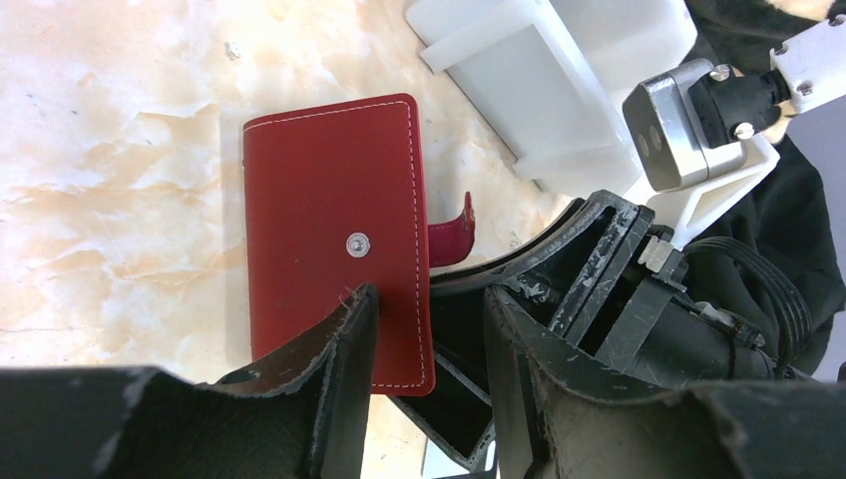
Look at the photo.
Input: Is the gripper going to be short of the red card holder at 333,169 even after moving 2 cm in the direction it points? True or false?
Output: true
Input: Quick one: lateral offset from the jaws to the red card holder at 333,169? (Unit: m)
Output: left 0.034
